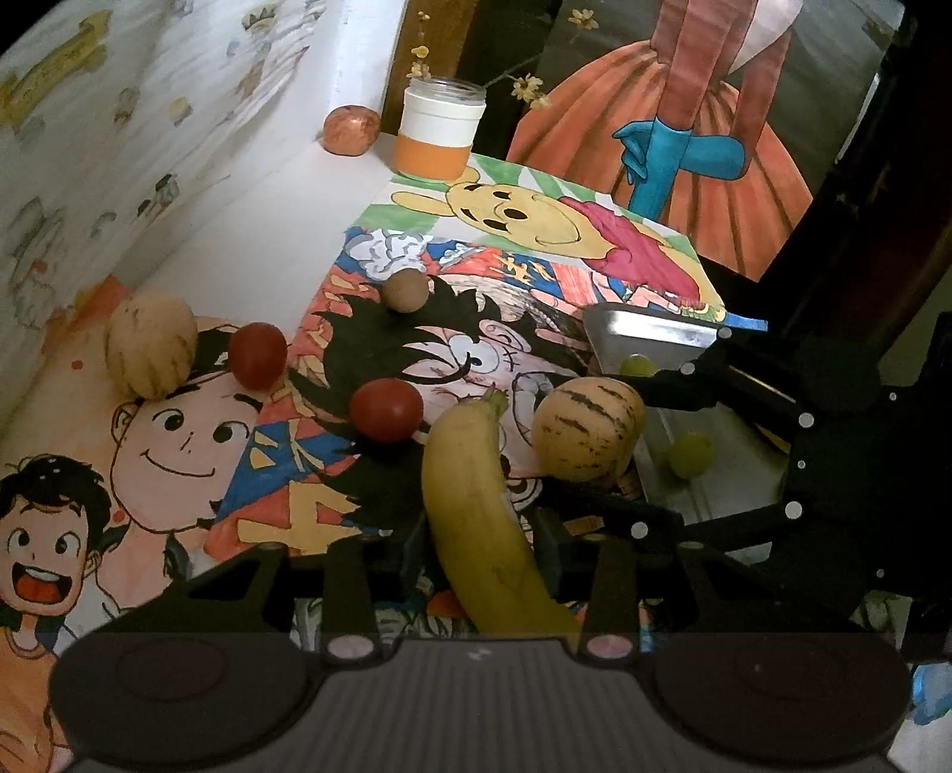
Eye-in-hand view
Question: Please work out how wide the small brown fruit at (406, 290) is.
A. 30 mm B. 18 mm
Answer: A. 30 mm

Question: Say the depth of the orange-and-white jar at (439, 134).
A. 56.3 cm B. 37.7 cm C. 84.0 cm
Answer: B. 37.7 cm

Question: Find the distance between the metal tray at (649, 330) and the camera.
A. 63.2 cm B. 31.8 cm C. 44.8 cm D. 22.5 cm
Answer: B. 31.8 cm

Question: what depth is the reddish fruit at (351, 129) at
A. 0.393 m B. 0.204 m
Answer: A. 0.393 m

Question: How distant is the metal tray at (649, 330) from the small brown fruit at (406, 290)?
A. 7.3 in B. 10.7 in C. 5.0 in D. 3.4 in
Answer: A. 7.3 in

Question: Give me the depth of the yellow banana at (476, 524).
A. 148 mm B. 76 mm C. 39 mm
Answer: A. 148 mm

